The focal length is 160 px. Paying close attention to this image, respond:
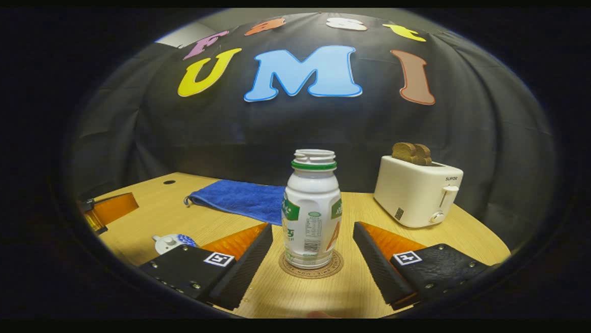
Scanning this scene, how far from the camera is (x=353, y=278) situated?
0.454ft

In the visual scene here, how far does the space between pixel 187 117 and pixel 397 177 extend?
0.789 metres

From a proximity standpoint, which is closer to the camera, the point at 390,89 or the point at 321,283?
the point at 321,283

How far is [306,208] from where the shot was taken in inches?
5.36

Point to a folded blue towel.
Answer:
[236, 196]

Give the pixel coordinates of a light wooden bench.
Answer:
[454, 234]

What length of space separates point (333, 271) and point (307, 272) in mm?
38

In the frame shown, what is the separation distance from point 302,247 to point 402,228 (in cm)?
24.9

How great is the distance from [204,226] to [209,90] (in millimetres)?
551

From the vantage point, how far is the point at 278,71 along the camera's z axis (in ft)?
1.238

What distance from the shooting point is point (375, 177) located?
434mm

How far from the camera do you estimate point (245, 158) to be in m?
0.502

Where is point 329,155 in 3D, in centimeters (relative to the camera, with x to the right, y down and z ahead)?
(3.2, -1.2, 14.3)

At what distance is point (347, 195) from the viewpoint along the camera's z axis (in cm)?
43.8

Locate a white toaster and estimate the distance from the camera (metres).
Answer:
(416,191), 0.214 metres

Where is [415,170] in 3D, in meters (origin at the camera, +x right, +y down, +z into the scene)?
(0.228, 0.005, 0.221)

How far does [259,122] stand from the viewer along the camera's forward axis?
44.9cm

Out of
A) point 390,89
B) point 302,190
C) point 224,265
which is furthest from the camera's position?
point 390,89

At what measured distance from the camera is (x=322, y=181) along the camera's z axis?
0.453ft

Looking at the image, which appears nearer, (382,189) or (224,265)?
(224,265)
